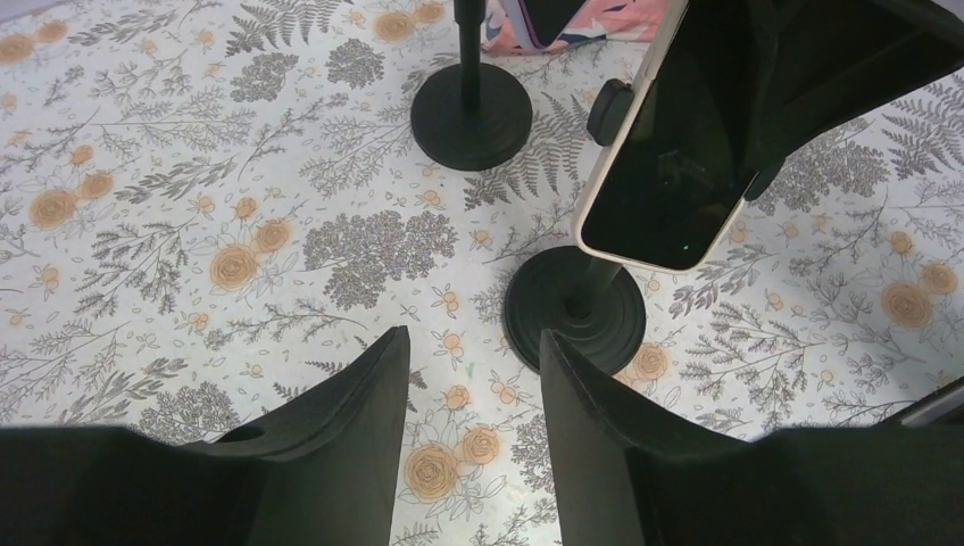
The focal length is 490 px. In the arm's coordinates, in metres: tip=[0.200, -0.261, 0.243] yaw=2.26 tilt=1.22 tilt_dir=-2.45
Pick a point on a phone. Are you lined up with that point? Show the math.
Phone: pixel (661, 201)
Where the gripper would land if it went straight down: (481, 407)
Error right in the image ≈ 0.082 m
Error up in the image ≈ 0.074 m
Image right, in the arm's axes = (cos(yaw), sin(yaw)) = (cos(2.26), sin(2.26)) = (-0.636, 0.772)
Image up, in the arm's axes = (-sin(yaw), cos(yaw)) = (-0.772, -0.636)
Move = error right × image right + error up × image up = 0.082 × (-0.636, 0.772) + 0.074 × (-0.772, -0.636) = (-0.109, 0.016) m
New position = tip + move = (0.200, -0.261) + (-0.109, 0.016) = (0.091, -0.245) m
Distance to move = √((-0.109)² + 0.016²) = 0.110 m
Lined up (within 0.02 m)? 0.110 ≥ 0.02, so no
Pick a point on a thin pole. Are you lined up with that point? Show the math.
Thin pole: pixel (600, 273)
Where the gripper would land if it went straight down: (481, 407)
Error right in the image ≈ 0.077 m
Error up in the image ≈ 0.076 m
Image right, in the arm's axes = (cos(yaw), sin(yaw)) = (cos(2.26), sin(2.26)) = (-0.636, 0.772)
Image up, in the arm's axes = (-sin(yaw), cos(yaw)) = (-0.772, -0.636)
Move = error right × image right + error up × image up = 0.077 × (-0.636, 0.772) + 0.076 × (-0.772, -0.636) = (-0.108, 0.011) m
New position = tip + move = (0.200, -0.261) + (-0.108, 0.011) = (0.092, -0.250) m
Distance to move = √((-0.108)² + 0.011²) = 0.109 m
Lined up (within 0.02 m)? 0.109 ≥ 0.02, so no
